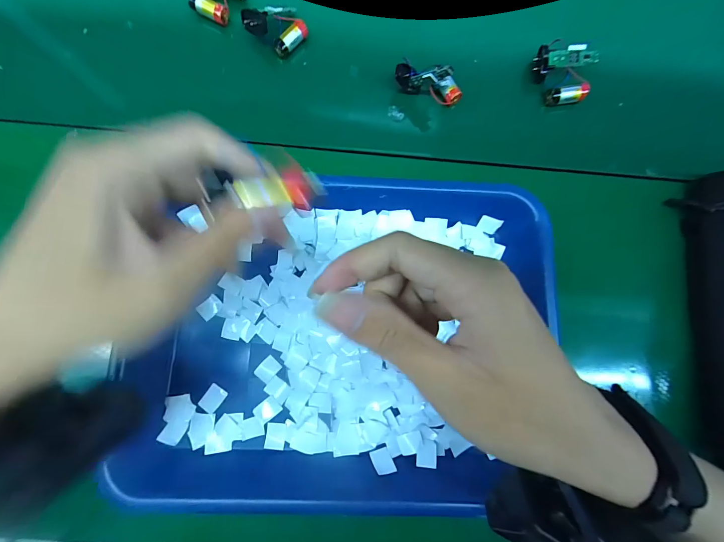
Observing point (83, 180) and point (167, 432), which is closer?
point (83, 180)

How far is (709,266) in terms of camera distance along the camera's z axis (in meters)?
0.287

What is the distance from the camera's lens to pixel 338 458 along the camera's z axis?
10.12 inches

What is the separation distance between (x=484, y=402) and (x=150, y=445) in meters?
0.253

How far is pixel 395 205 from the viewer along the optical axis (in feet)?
0.933

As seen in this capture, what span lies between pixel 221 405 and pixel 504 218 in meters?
0.289

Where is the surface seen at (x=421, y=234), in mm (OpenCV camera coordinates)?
(54, -33, 294)

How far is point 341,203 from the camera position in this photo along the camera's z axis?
27.9 cm

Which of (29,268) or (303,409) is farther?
(303,409)

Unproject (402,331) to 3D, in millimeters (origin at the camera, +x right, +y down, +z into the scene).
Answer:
(15, 23, 123)

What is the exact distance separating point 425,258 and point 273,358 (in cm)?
18.8

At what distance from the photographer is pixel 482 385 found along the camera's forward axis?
121mm

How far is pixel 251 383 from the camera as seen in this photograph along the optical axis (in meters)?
0.269

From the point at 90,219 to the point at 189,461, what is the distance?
0.218 m

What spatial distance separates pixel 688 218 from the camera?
1.007ft

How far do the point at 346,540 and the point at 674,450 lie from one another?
0.767 ft

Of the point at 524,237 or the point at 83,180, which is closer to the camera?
the point at 83,180

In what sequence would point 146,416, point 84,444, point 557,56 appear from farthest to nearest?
point 557,56 → point 146,416 → point 84,444

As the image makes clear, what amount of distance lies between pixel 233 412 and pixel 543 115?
0.411 m

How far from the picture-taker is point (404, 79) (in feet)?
1.018

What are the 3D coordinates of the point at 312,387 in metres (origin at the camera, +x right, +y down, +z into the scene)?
(-0.040, 0.095, 0.266)

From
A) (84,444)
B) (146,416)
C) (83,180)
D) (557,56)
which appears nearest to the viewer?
(83,180)

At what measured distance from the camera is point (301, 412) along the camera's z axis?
263 millimetres
